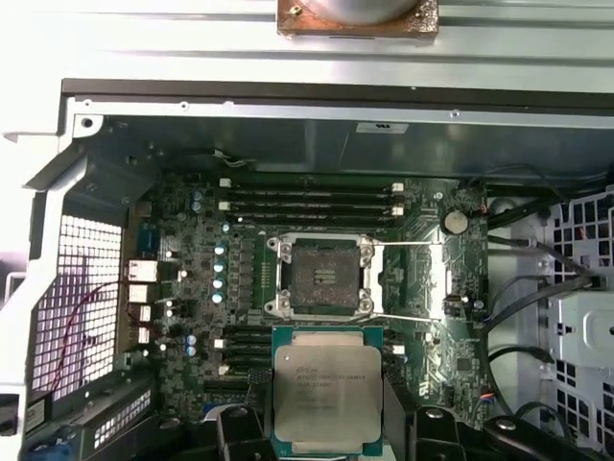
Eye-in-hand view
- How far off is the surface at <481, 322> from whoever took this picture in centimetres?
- 32.2 centimeters.
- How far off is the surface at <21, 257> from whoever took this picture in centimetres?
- 35.5 centimeters.
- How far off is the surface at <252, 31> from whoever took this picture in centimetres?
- 37.7 centimeters.
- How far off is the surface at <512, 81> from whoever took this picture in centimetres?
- 37.6 centimeters.
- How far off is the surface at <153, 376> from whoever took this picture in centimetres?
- 32.3 centimeters.
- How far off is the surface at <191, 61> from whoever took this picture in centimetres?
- 37.3 centimeters.
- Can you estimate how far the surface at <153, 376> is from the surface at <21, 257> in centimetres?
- 17.3 centimeters.
